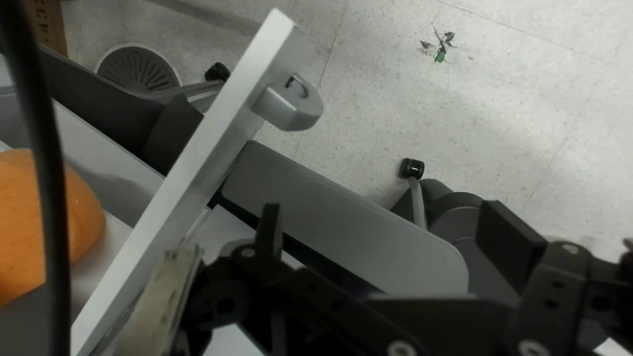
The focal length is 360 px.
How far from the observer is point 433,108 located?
87.8cm

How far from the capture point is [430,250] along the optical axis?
27.1 centimetres

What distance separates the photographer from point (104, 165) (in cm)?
43.6

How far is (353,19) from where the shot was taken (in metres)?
0.833

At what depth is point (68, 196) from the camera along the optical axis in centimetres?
30.8

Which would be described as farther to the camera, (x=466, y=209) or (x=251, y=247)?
(x=466, y=209)

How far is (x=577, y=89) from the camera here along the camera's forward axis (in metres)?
0.844

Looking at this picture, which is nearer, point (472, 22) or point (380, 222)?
point (380, 222)

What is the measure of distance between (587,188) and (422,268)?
0.879 meters

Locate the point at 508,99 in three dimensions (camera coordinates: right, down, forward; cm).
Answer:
(45.6, -18.9, 86.1)

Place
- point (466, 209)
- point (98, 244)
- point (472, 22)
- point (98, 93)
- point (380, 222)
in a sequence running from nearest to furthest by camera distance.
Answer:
point (380, 222) < point (98, 244) < point (98, 93) < point (466, 209) < point (472, 22)

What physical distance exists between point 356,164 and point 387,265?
669 mm

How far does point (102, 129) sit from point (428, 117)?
0.693 metres

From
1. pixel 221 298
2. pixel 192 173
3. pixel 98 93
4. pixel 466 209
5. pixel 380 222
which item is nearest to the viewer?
pixel 221 298

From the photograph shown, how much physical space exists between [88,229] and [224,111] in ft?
0.857

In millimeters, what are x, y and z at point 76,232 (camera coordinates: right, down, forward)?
(-202, 45, 305)

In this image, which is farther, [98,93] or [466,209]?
[466,209]

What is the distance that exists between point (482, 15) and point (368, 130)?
1.167 feet

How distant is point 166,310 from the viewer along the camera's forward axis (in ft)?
0.290

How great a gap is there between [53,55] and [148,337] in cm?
51.1

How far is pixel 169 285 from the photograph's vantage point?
0.098m

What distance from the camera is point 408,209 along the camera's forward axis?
32.46 inches

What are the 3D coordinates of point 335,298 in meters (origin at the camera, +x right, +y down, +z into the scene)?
(0.005, 0.028, 0.086)
